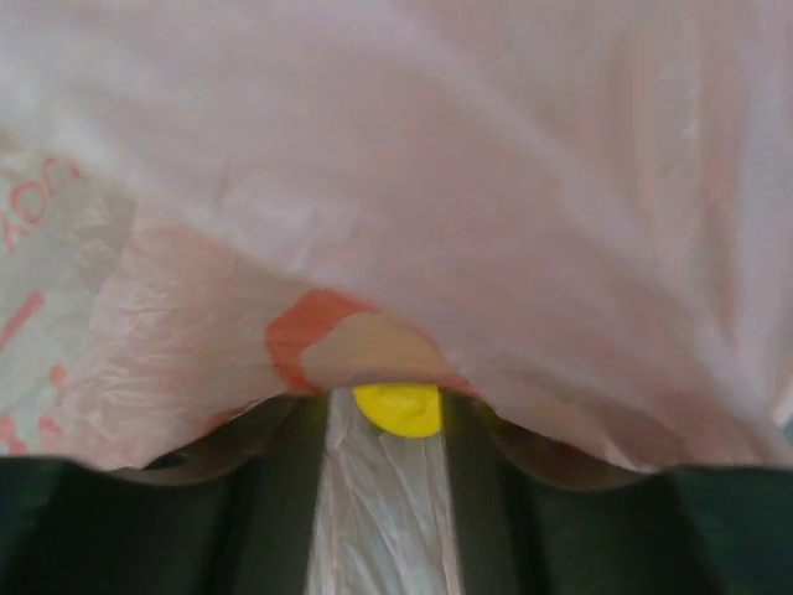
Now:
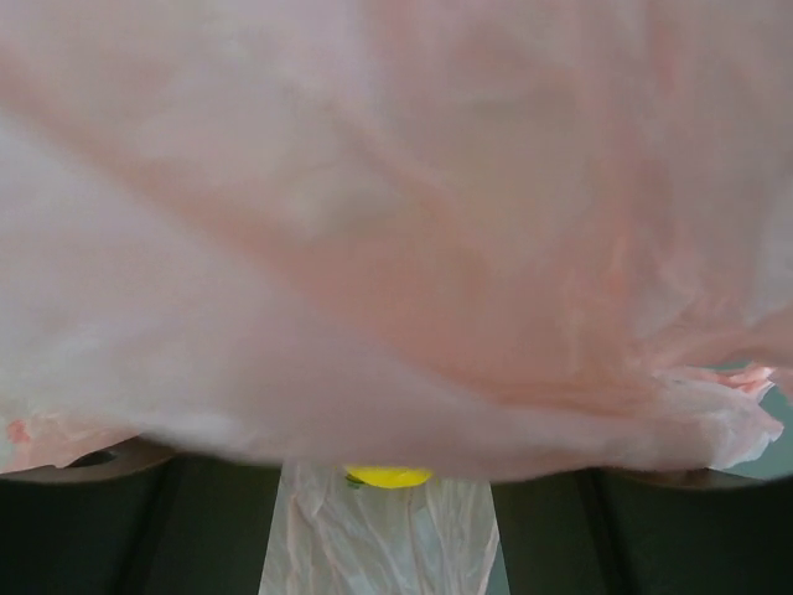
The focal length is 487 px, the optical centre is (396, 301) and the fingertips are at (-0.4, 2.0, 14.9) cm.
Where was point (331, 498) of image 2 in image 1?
[353, 432]
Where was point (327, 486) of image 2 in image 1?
[350, 421]
